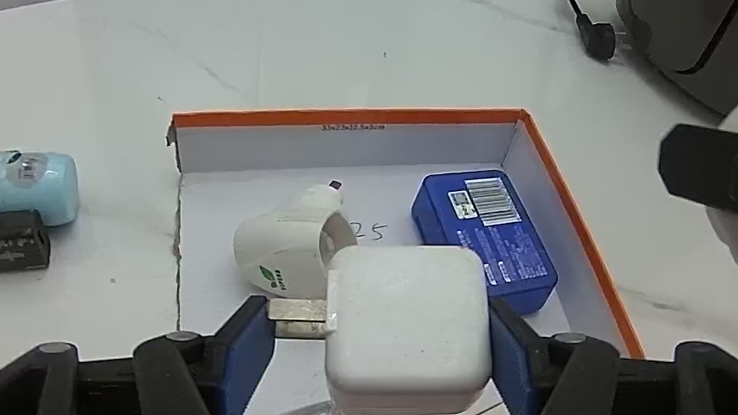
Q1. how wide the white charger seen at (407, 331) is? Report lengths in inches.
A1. around 1.4 inches

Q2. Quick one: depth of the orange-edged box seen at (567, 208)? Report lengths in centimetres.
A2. around 33.3 centimetres

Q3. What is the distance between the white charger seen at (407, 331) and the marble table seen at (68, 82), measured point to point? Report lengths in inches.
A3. around 15.2 inches

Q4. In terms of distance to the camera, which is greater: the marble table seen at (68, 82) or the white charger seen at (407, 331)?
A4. the marble table

